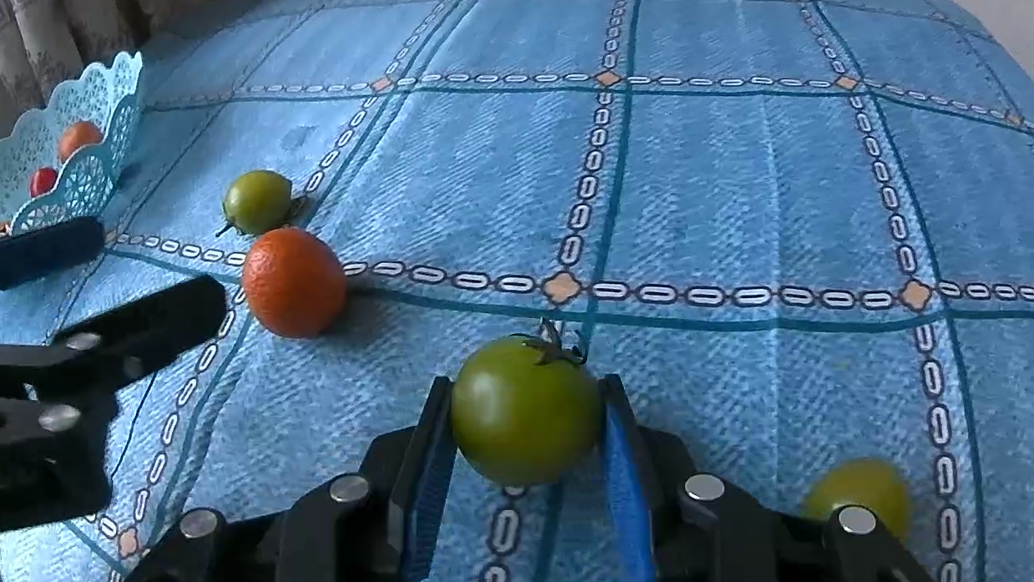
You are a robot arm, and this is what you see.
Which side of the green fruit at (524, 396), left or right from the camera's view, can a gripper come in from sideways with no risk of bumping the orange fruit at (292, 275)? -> Right
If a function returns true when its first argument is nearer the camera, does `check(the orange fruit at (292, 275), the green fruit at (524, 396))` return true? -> No
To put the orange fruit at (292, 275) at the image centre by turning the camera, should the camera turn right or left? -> Left
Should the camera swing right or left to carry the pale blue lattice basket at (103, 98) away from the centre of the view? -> Right
